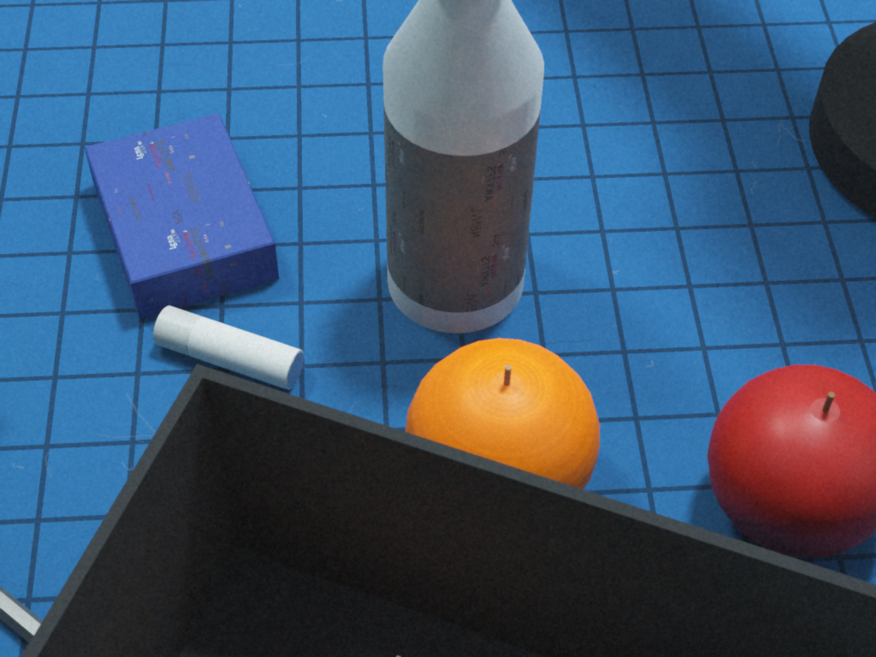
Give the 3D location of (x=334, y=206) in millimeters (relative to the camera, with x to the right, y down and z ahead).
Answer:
(-50, -59, 698)

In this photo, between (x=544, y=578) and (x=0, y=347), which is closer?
(x=544, y=578)

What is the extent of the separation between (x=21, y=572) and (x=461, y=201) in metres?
0.230

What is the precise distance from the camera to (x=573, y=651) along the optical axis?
54.1 centimetres

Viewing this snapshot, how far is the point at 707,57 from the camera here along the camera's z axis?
2.516ft

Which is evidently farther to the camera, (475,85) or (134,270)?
(134,270)

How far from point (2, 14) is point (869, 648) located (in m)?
0.561

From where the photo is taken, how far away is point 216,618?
56.0 centimetres

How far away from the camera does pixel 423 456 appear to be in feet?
1.555

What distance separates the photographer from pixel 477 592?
0.533 metres

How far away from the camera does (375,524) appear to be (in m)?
0.522

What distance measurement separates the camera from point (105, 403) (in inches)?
24.62

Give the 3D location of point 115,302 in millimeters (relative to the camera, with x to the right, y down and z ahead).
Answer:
(-147, -12, 660)

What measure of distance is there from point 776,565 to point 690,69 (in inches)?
14.93

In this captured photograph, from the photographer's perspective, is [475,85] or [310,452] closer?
[310,452]

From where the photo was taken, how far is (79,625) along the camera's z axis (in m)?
0.449

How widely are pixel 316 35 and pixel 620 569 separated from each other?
0.396 metres
